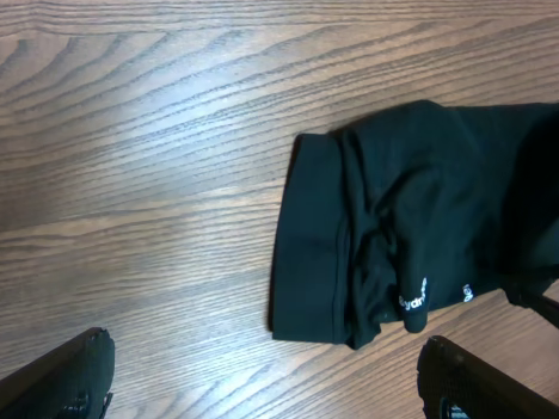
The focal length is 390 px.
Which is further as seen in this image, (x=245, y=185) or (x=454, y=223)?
(x=454, y=223)

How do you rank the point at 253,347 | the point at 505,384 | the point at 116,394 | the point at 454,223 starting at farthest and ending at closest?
the point at 454,223 → the point at 253,347 → the point at 116,394 → the point at 505,384

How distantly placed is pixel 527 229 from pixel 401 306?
175 millimetres

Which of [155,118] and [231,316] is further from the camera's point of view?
[231,316]

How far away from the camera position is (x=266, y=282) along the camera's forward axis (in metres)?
0.34

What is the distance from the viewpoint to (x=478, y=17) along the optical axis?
1.237 feet

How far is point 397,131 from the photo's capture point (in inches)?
13.48

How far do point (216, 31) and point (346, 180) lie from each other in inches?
6.21

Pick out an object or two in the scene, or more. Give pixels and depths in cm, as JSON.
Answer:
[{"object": "shirt", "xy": [424, 223], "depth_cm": 35.7}]

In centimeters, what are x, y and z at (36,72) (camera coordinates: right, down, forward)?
(-16.1, -9.1, 25.1)

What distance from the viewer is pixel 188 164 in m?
0.30

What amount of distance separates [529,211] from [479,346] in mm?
164

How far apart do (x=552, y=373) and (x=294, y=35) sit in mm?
532

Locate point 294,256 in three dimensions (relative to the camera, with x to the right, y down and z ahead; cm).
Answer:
(1.3, 4.0, 33.6)

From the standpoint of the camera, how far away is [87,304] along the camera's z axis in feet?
0.93

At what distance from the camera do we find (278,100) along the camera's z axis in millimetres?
316

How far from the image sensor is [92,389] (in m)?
0.08

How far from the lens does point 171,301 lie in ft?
1.01
